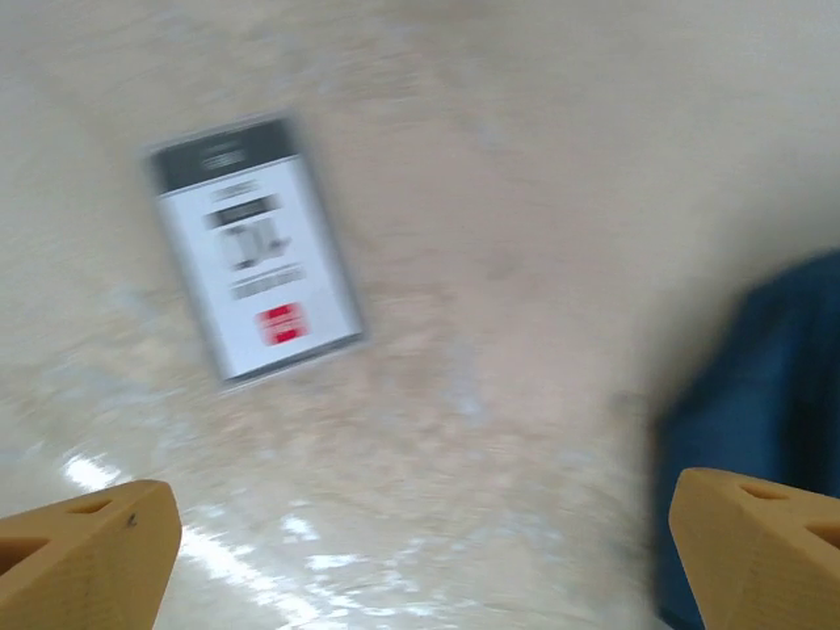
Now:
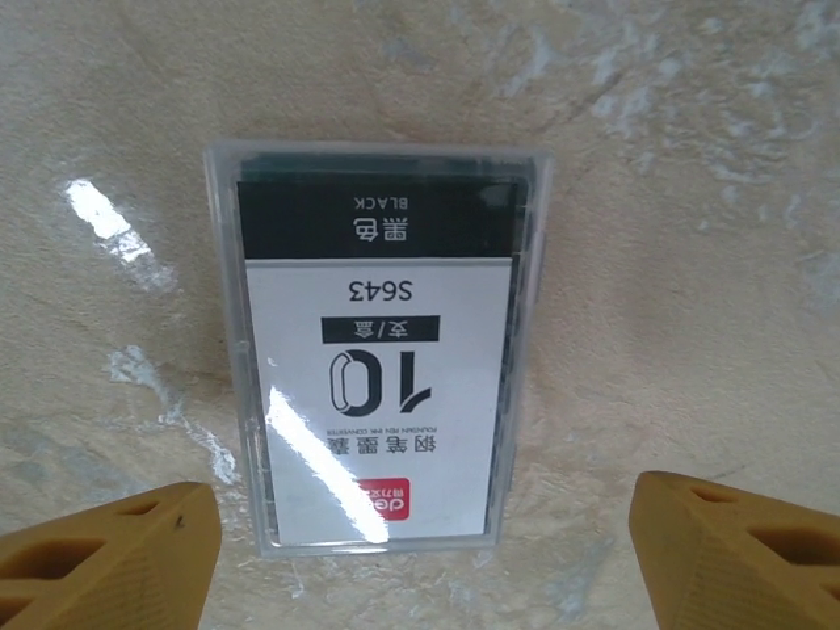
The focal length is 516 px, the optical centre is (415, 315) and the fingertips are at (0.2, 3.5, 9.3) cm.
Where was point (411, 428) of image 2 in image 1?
[280, 266]
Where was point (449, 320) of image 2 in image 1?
[283, 194]
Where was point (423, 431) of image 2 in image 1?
[288, 266]
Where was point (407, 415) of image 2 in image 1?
[280, 258]
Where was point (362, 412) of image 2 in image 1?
[248, 262]
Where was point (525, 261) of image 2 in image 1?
[311, 159]
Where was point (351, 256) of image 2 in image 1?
[216, 176]
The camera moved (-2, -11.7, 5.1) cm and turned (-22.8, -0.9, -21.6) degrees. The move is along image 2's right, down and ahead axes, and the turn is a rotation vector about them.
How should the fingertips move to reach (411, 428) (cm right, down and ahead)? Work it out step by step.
Match in image 1: (280, 266)
Lens distortion: small
Corrected for the turn = (280, 266) rotated by (22.8, 0.9, 21.6) degrees = (343, -11)
Parallax in y = -11 − 428 = -439 px
Pixels from centre = -11 − 315 = -326 px
Depth = (focal length × move down − pixels from centre × move ahead) ÷ parallax = (516 × (-11.7) − (-326) × 5.1) ÷ (-439) = (-6037.2 − (-1662.6)) ÷ (-439) = -4374.6 ÷ (-439) = 10.0 cm
Right of the camera = (x − centre x) × depth ÷ focal length = (411 − 415) × 10.0 ÷ 516 = -0.1 cm
Down from the camera = (y − centre y) × depth ÷ focal length = (428 − 315) × 10.0 ÷ 516 = 2.2 cm
Offset = (right, down, depth) − fingertips = (-0.1, 2.2, 10.0) − (0.2, 3.5, 9.3) = (-0.3, -1.3, 0.7) cm
Would the fingertips close on that exact spot? maybe
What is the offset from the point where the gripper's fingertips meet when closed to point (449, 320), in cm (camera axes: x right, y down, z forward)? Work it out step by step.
Match in image 1: (283, 194)
Lens distortion: small
Corrected for the turn = (283, 194) rotated by (22.8, 0.9, 21.6) degrees = (373, -106)
Parallax in y = -106 − 320 = -426 px
Pixels from centre = -106 − 315 = -421 px
Depth = (focal length × move down − pixels from centre × move ahead) ÷ parallax = (516 × (-11.7) − (-421) × 5.1) ÷ (-426) = (-6037.2 − (-2147.1)) ÷ (-426) = -3890.1 ÷ (-426) = 9.1 cm
Right of the camera = (x − centre x) × depth ÷ focal length = (449 − 415) × 9.1 ÷ 516 = 0.6 cm
Down from the camera = (y − centre y) × depth ÷ focal length = (320 − 315) × 9.1 ÷ 516 = 0.1 cm
Offset = (right, down, depth) − fingertips = (0.6, 0.1, 9.1) − (0.2, 3.5, 9.3) = (0.4, -3.4, -0.2) cm
Would the fingertips close on that exact spot? no
